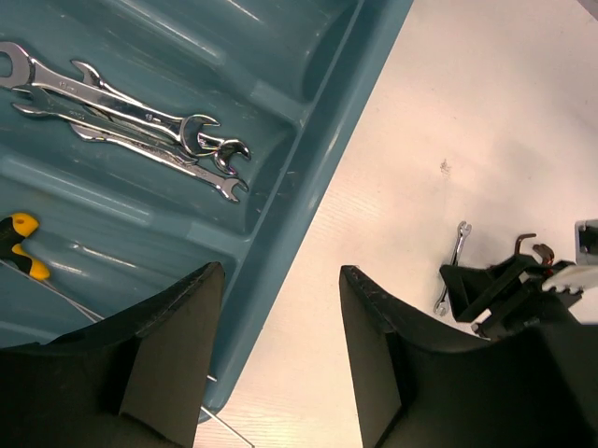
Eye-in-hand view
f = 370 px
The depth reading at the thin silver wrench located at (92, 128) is 0.28 meters.
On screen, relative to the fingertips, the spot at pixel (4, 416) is lower.
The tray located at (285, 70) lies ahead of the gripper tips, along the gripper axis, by 0.24 meters.
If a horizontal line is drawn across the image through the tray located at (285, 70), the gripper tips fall below it.
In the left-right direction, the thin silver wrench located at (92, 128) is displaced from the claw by 0.16 meters left.
